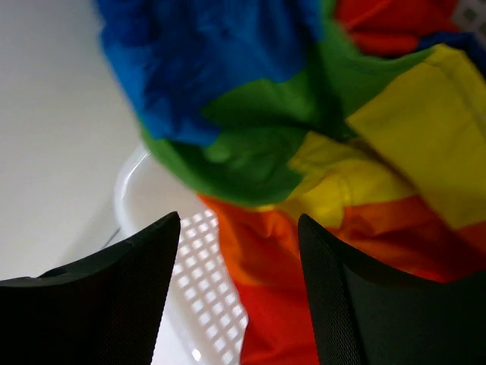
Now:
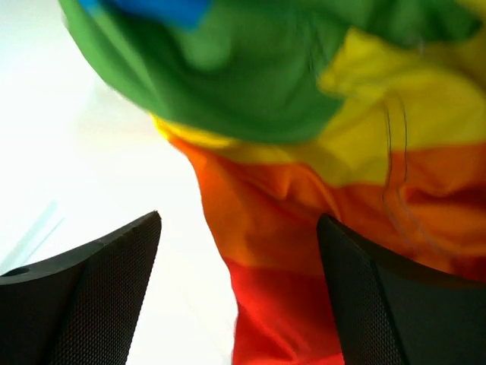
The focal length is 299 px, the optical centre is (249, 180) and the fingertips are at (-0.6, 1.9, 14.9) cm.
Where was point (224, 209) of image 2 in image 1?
[232, 247]
